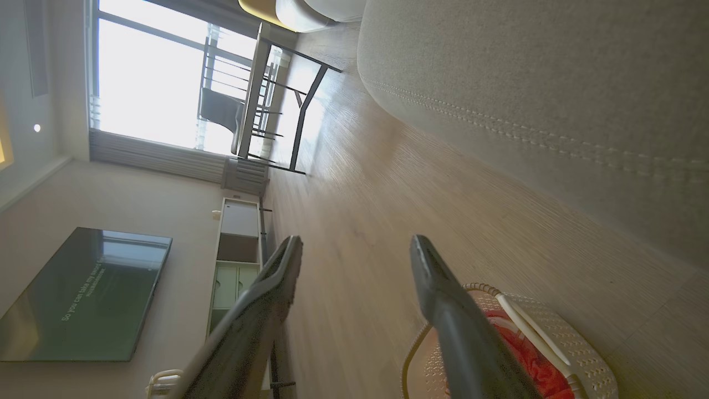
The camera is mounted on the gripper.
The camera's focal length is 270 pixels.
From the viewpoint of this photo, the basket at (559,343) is 30 cm away.
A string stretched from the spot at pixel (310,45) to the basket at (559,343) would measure 256 cm.
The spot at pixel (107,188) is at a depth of 285 cm.
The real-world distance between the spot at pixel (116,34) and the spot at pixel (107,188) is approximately 168 cm.
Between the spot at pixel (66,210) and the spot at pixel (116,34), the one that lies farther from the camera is the spot at pixel (116,34).
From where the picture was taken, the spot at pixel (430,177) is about 74 cm away.
